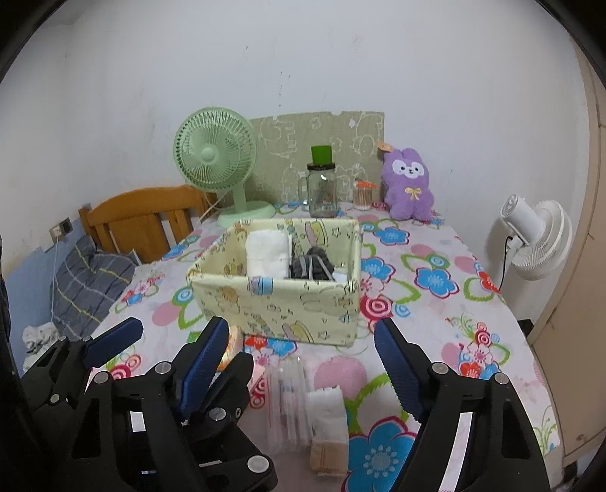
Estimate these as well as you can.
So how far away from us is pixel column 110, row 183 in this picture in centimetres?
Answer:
77.6cm.
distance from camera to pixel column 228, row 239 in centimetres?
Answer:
33.8cm.
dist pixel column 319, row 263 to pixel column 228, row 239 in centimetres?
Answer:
13.9cm.
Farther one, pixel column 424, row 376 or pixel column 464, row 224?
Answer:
Pixel column 464, row 224.
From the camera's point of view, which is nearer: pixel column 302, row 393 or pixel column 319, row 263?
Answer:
Pixel column 302, row 393.
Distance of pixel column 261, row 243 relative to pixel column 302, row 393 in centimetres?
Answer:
21.6cm.
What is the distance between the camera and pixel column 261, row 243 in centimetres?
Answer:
34.0cm.
